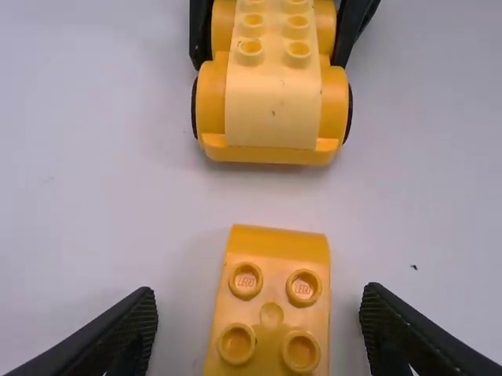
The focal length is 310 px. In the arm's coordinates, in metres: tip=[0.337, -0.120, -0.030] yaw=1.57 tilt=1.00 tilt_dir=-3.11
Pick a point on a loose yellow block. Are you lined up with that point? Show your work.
Loose yellow block: at (271, 315)
Going straight down, the gripper lands at: (259, 301)
Offset right in the picture ≈ 0.004 m
Offset up in the picture ≈ -0.006 m
Picture right, in the arm's axes = (cos(yaw), sin(yaw)) = (cos(1.57), sin(1.57)) = (0.001, 1.000)
Picture up, in the arm's axes = (-sin(yaw), cos(yaw)) = (-1.000, 0.001)
Move = offset right * picture right + offset up * picture up = 0.004 * (0.001, 1.000) + (-0.006) * (-1.000, 0.001) = (0.006, 0.004) m
Target = tip + move = (0.337, -0.120) + (0.006, 0.004) = (0.343, -0.116) m
Length of the move = sqrt(0.006^2 + 0.004^2) = 0.007 m
Lined up (within 0.02 m)? 0.007 < 0.02, so yes
